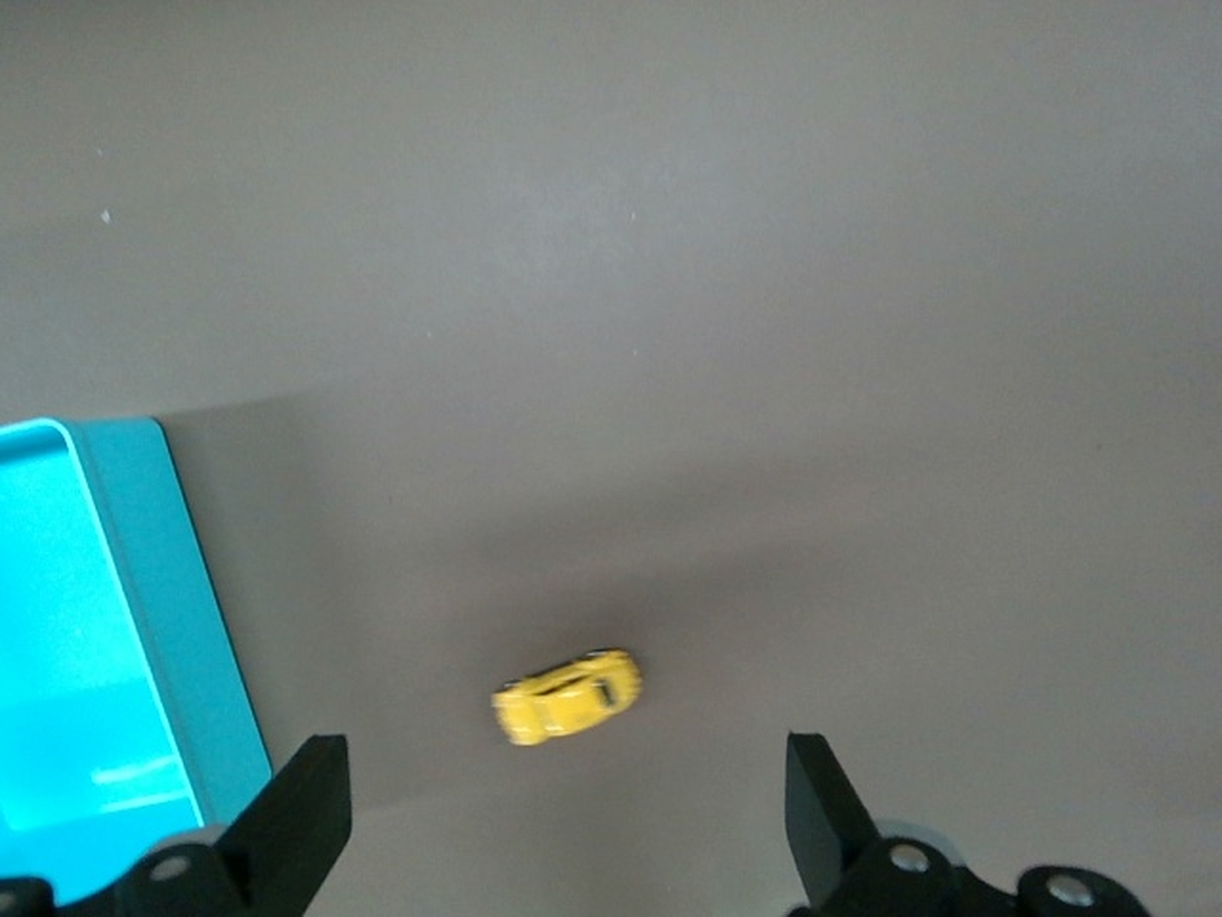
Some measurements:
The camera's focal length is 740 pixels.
### Does the yellow beetle car have a width larger than 0.02 meters?
yes

### What size is the yellow beetle car along its longest edge in meters?
It comes to about 0.111 meters.

### How far does the yellow beetle car lie from the point of view of this shot in meters?
Roughly 0.531 meters from the viewpoint.

